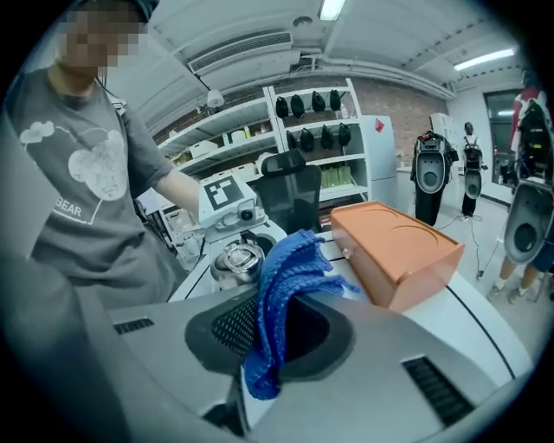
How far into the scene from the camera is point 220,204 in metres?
0.187

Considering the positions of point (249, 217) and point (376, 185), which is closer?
point (249, 217)

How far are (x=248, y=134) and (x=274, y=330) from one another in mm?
1914

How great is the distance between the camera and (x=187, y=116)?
1.649 m

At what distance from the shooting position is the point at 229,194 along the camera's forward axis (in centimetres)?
19.6

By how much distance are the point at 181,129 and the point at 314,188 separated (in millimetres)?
2508

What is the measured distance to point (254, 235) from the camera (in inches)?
7.77

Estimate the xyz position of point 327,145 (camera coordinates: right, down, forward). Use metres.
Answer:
(0.571, -0.808, 1.272)

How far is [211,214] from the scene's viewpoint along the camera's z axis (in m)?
0.178

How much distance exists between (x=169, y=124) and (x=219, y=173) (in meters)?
1.717

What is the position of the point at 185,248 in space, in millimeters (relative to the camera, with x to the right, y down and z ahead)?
(-1399, 460, 1777)

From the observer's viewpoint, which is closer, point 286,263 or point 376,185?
point 286,263

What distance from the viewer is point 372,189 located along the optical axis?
1.503m

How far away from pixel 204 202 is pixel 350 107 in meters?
1.985

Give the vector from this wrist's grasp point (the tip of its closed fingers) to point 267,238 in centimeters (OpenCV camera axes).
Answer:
(-0.6, -2.4, 8.8)

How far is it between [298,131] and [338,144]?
92.0cm

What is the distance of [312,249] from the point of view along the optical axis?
8.8 centimetres

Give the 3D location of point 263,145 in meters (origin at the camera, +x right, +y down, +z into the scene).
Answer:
(-0.177, -1.077, 1.765)

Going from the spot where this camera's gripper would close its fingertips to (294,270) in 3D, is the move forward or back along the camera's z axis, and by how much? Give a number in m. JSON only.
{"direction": "back", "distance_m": 0.027}

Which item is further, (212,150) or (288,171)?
(212,150)

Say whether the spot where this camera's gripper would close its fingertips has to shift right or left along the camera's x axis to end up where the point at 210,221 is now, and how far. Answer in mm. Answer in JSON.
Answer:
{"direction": "left", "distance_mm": 92}

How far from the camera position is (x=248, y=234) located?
0.202 meters

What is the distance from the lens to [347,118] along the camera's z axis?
122.2 cm

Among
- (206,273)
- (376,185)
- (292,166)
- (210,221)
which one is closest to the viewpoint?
(210,221)

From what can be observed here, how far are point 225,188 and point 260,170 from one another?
54.42 inches

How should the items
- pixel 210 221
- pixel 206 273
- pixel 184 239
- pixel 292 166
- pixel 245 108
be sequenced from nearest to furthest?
pixel 210 221 < pixel 206 273 < pixel 292 166 < pixel 245 108 < pixel 184 239

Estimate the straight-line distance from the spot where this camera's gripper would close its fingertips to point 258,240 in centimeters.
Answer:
9.7
